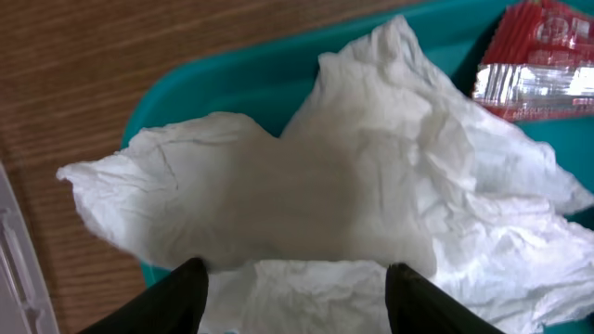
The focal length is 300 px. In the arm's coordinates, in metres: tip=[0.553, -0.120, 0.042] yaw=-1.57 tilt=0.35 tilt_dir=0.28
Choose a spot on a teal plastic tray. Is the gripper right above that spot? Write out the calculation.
Teal plastic tray: at (223, 83)
Spot straight below the gripper: (298, 259)
Offset right in the image ≈ -0.034 m
Offset up in the image ≈ 0.063 m
Image right, in the arm's axes = (cos(yaw), sin(yaw)) = (cos(-1.57), sin(-1.57)) = (0.001, -1.000)
Image up, in the arm's axes = (-sin(yaw), cos(yaw)) = (1.000, 0.001)
Move = offset right · image right + offset up · image up = -0.034 · (0.001, -1.000) + 0.063 · (1.000, 0.001) = (0.063, 0.034) m
Goal = tip + move = (0.553, -0.120) + (0.063, 0.034) = (0.616, -0.086) m
Distance to move = √(0.063² + 0.034²) = 0.072 m
Lined up (within 0.02 m)? 0.072 ≥ 0.02, so no
